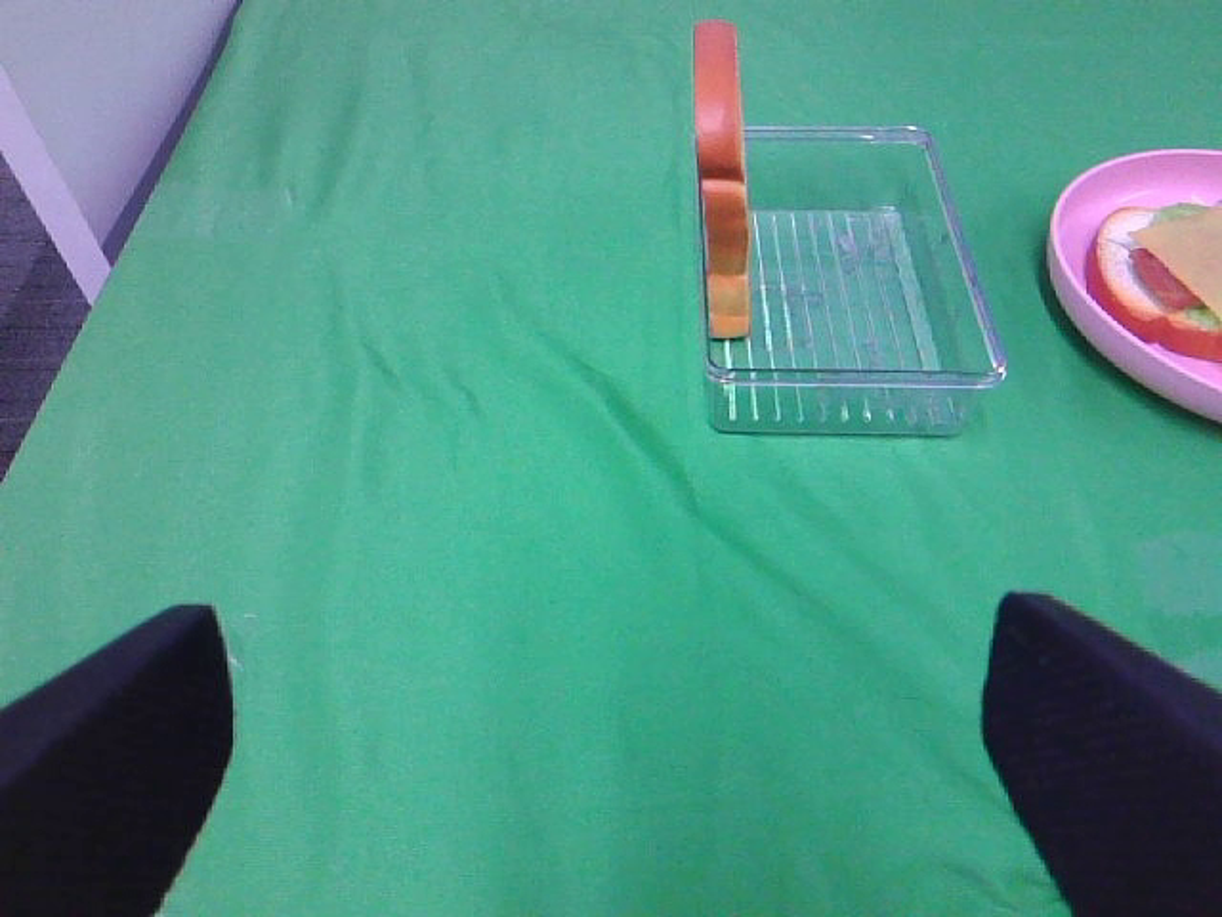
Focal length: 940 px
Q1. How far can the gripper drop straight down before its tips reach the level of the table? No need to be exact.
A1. 24 cm

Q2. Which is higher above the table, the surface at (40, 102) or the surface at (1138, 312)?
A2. the surface at (40, 102)

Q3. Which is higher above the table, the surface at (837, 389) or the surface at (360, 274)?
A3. the surface at (837, 389)

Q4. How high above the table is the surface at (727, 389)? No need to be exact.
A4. 2 cm

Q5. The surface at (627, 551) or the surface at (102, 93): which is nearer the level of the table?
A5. the surface at (627, 551)

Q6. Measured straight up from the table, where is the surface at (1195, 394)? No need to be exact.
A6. 2 cm

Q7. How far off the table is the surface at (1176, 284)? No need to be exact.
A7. 3 cm

